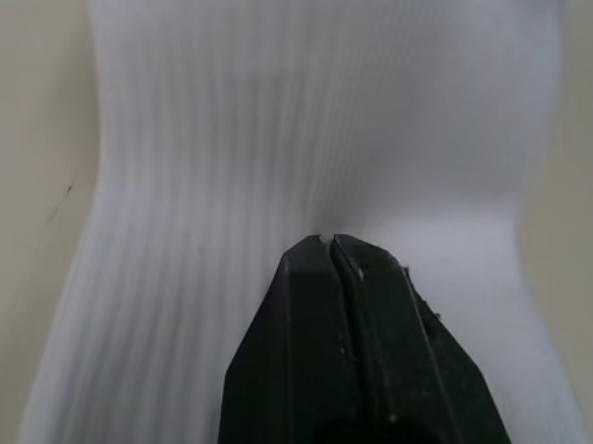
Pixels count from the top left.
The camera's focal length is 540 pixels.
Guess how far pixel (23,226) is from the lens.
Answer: 10.1 cm.
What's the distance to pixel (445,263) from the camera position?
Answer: 10.1 cm.
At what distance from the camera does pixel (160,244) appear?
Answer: 9.1 cm.
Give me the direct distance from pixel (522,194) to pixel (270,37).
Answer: 5.6 cm.
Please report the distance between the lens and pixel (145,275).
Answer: 8.9 cm.
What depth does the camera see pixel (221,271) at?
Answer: 9.1 cm.
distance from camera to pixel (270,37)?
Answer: 8.6 cm.
